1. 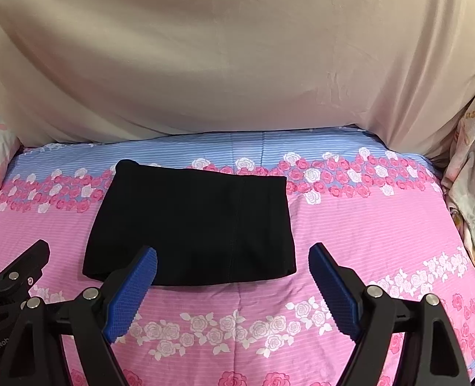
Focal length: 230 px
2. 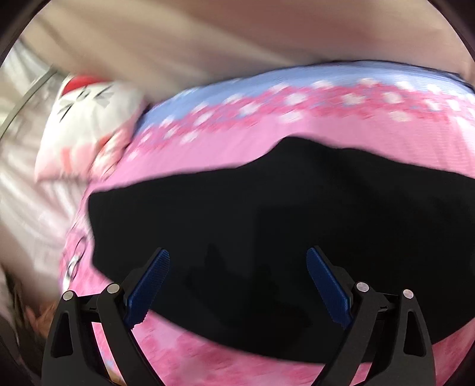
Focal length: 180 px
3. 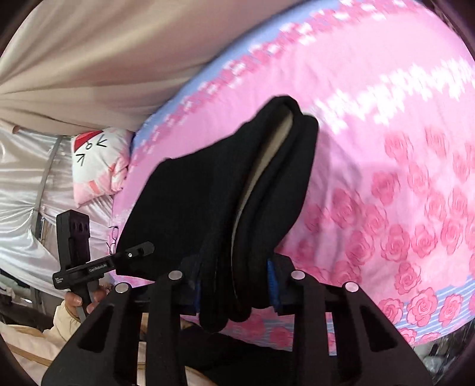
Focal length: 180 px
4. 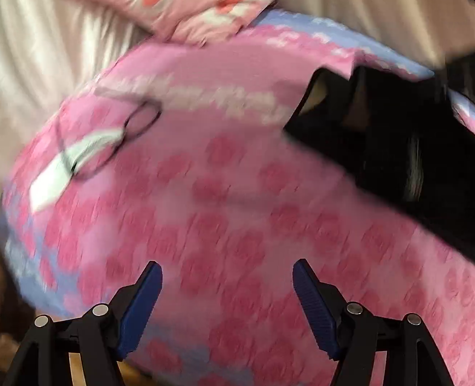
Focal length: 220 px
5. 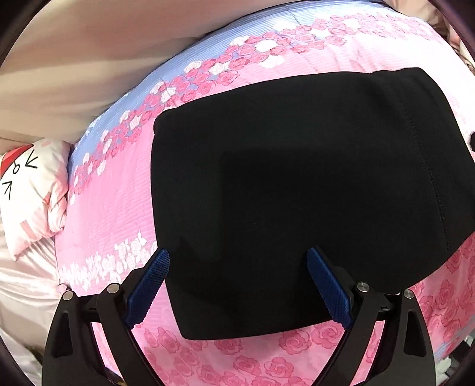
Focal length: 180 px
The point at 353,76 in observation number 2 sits 0.266 m from the camera.
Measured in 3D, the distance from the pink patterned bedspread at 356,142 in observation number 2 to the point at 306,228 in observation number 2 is 0.140 m.
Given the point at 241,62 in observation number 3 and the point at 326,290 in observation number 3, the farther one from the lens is the point at 241,62 in observation number 3.
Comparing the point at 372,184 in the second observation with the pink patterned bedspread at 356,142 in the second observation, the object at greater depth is the pink patterned bedspread at 356,142 in the second observation.
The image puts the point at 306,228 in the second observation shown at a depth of 0.171 m.
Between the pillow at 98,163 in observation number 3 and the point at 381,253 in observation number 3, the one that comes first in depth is the point at 381,253 in observation number 3.
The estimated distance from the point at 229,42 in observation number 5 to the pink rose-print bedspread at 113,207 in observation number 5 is 0.391 m.
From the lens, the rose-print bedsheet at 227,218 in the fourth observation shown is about 0.175 m away.
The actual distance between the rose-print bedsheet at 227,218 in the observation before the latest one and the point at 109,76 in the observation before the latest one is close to 0.362 m.
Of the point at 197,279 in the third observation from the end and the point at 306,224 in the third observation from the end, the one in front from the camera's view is the point at 197,279 in the third observation from the end.
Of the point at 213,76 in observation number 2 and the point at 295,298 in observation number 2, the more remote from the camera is the point at 213,76 in observation number 2.
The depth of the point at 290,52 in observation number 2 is 0.306 m.
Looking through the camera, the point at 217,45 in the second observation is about 0.310 m away.
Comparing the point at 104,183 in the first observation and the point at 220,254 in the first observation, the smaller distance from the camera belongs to the point at 220,254 in the first observation.
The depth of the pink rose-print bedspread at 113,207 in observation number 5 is 0.271 m.
